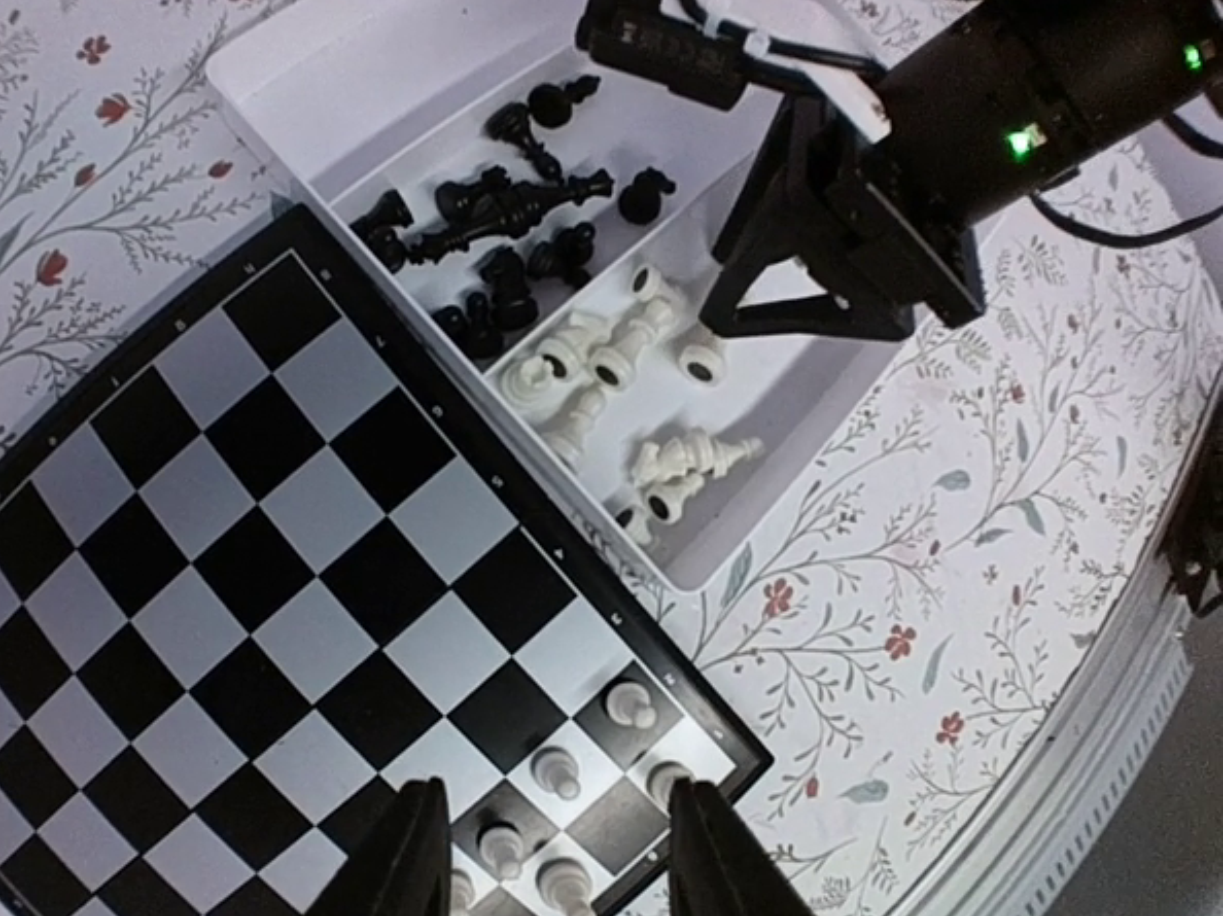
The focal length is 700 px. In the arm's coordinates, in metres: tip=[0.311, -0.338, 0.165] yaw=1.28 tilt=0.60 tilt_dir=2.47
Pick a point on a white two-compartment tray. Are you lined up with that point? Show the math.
White two-compartment tray: at (369, 85)
Where the gripper would land if it went straight down: (459, 652)
Error right in the image ≈ -0.042 m
Error up in the image ≈ 0.221 m
Image right, in the arm's axes = (cos(yaw), sin(yaw)) = (cos(1.28), sin(1.28)) = (0.287, 0.958)
Image up, in the arm's axes = (-sin(yaw), cos(yaw)) = (-0.958, 0.287)
Move = error right × image right + error up × image up = -0.042 × (0.287, 0.958) + 0.221 × (-0.958, 0.287) = (-0.224, 0.023) m
Target = tip + move = (0.311, -0.338) + (-0.224, 0.023) = (0.087, -0.315) m
Distance to move = √((-0.224)² + 0.023²) = 0.225 m
Lined up (within 0.02 m)? 0.225 ≥ 0.02, so no
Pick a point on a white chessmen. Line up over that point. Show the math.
White chessmen: at (561, 882)
Where the gripper would land if it went straight down: (459, 652)
Error right in the image ≈ 0.034 m
Error up in the image ≈ -0.088 m
Image right, in the arm's axes = (cos(yaw), sin(yaw)) = (cos(1.28), sin(1.28)) = (0.287, 0.958)
Image up, in the arm's axes = (-sin(yaw), cos(yaw)) = (-0.958, 0.287)
Move = error right × image right + error up × image up = 0.034 × (0.287, 0.958) + (-0.088) × (-0.958, 0.287) = (0.094, 0.007) m
Target = tip + move = (0.311, -0.338) + (0.094, 0.007) = (0.405, -0.331) m
Distance to move = √(0.094² + 0.007²) = 0.094 m
Lined up to begin with (within 0.02 m)? 0.094 ≥ 0.02, so no
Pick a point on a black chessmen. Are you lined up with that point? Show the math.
Black chessmen: at (552, 103)
Where the gripper would land if it went straight down: (459, 652)
Error right in the image ≈ 0.033 m
Error up in the image ≈ 0.212 m
Image right, in the arm's axes = (cos(yaw), sin(yaw)) = (cos(1.28), sin(1.28)) = (0.287, 0.958)
Image up, in the arm's axes = (-sin(yaw), cos(yaw)) = (-0.958, 0.287)
Move = error right × image right + error up × image up = 0.033 × (0.287, 0.958) + 0.212 × (-0.958, 0.287) = (-0.194, 0.092) m
Target = tip + move = (0.311, -0.338) + (-0.194, 0.092) = (0.117, -0.246) m
Distance to move = √((-0.194)² + 0.092²) = 0.215 m
Lined up (within 0.02 m)? 0.215 ≥ 0.02, so no
